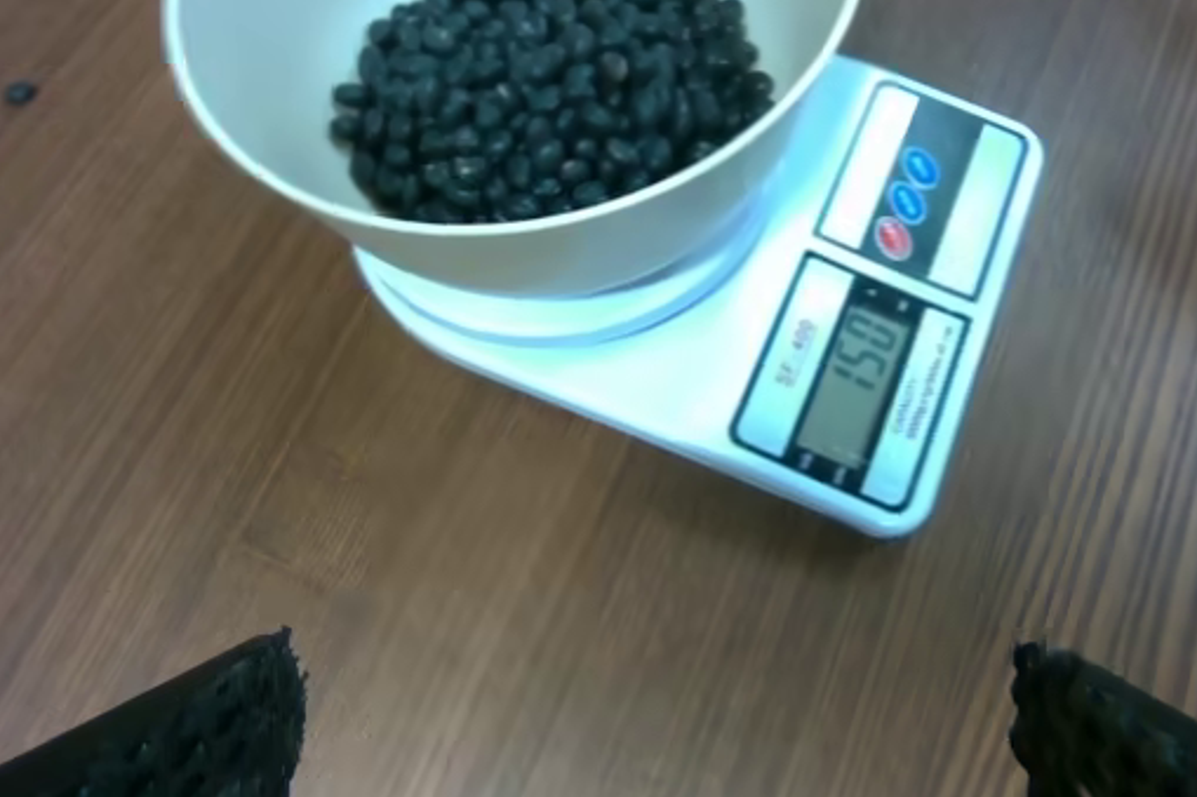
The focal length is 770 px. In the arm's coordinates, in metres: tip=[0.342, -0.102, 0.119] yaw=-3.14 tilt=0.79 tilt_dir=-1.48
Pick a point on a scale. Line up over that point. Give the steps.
Scale: at (779, 360)
Spot straight below the gripper: (711, 680)
Error right in the picture ~ 0.021 m
Error up in the picture ~ 0.091 m
Picture right, in the arm's axes = (cos(yaw), sin(yaw)) = (cos(-3.14), sin(-3.14)) = (-1.000, -0.002)
Picture up, in the arm's axes = (-sin(yaw), cos(yaw)) = (0.002, -1.000)
Move = error right * picture right + error up * picture up = 0.021 * (-1.000, -0.002) + 0.091 * (0.002, -1.000) = (-0.021, -0.091) m
Goal = tip + move = (0.342, -0.102) + (-0.021, -0.091) = (0.321, -0.193) m
Distance to move = sqrt((-0.021)**2 + (-0.091)**2) = 0.093 m
Lined up to begin with (within 0.02 m)? 0.093 >= 0.02, so no
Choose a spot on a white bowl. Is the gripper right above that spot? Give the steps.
White bowl: at (262, 43)
Spot straight below the gripper: (711, 680)
Error right in the picture ~ -0.117 m
Error up in the picture ~ 0.160 m
Picture right, in the arm's axes = (cos(yaw), sin(yaw)) = (cos(-3.14), sin(-3.14)) = (-1.000, -0.002)
Picture up, in the arm's axes = (-sin(yaw), cos(yaw)) = (0.002, -1.000)
Move = error right * picture right + error up * picture up = -0.117 * (-1.000, -0.002) + 0.160 * (0.002, -1.000) = (0.117, -0.160) m
Goal = tip + move = (0.342, -0.102) + (0.117, -0.160) = (0.459, -0.262) m
Distance to move = sqrt(0.117**2 + (-0.160)**2) = 0.198 m
Lined up (within 0.02 m)? 0.198 >= 0.02, so no
